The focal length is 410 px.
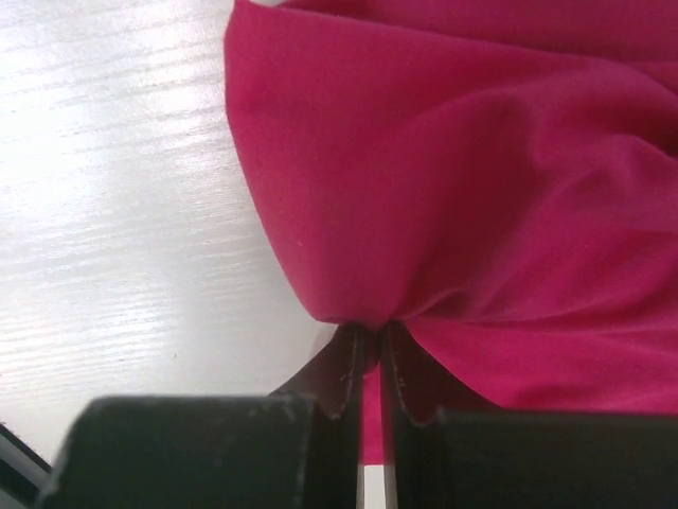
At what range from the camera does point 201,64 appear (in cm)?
9.9

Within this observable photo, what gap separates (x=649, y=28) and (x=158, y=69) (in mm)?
115

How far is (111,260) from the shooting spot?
0.434 feet

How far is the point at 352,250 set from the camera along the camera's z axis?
4.79 inches

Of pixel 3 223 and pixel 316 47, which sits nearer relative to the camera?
pixel 316 47

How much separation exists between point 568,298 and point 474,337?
0.033 m

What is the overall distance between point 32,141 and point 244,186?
0.186ft

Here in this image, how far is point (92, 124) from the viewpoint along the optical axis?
0.108 metres

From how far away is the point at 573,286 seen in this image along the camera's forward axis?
0.424 ft

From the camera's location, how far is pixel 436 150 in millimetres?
110

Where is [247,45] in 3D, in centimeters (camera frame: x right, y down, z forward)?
(-2.1, -4.9, 9.2)

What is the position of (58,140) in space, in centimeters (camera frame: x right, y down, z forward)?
(-7.6, -3.2, 11.0)

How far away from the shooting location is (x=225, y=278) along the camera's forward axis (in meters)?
0.137

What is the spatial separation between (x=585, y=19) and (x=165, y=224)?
4.74 inches

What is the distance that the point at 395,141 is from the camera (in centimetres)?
10.8

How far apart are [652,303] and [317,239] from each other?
0.359 ft

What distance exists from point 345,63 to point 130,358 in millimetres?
133

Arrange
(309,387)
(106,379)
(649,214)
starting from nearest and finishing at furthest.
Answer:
(309,387) < (649,214) < (106,379)

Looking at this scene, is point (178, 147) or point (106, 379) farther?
point (106, 379)

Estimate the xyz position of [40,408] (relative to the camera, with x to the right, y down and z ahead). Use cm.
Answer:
(-12.8, 6.3, 17.5)

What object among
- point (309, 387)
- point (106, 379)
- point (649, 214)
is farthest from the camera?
point (106, 379)

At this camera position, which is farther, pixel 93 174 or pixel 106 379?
pixel 106 379

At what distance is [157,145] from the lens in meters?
0.111
